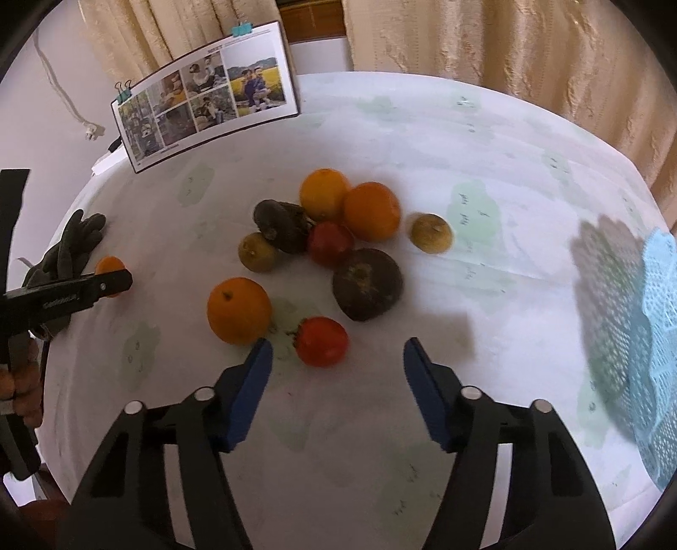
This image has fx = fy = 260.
Measured in 3D, the distance from point (376, 103) to point (209, 171) is 22 cm.
Point (209, 171) lies at roughly 26 cm from the camera.
Relative to the camera, point (360, 396) sits at a depth of 13 cm.
